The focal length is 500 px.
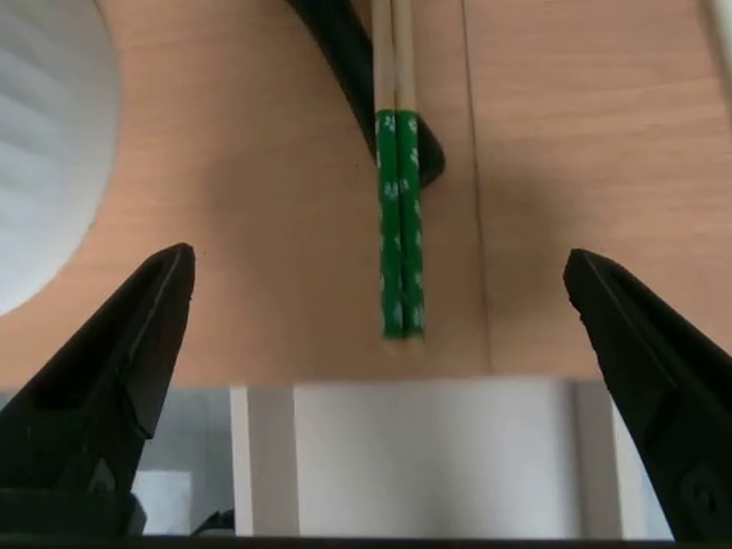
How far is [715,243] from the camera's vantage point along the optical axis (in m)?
0.18

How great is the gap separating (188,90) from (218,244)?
2.77 inches

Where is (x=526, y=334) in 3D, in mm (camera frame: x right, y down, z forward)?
(59, 22, 187)

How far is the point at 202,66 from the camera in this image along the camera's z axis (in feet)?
0.70

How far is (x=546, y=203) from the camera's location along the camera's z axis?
0.19m

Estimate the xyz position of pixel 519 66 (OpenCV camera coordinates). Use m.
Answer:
(0.060, -0.081, 0.196)

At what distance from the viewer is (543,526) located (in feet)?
1.77

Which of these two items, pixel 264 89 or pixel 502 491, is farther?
pixel 502 491

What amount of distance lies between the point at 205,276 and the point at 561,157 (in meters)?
0.15

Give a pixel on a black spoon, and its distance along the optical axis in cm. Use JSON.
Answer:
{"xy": [348, 77], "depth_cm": 18.6}

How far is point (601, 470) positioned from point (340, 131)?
1.480 feet

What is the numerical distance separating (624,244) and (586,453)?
0.43m

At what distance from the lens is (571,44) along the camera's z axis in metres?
0.19

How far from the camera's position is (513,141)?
193 millimetres

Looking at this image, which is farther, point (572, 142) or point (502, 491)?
point (502, 491)

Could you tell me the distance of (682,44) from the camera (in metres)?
0.18

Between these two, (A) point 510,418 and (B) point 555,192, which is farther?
(A) point 510,418

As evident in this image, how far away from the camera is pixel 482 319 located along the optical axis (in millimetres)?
190
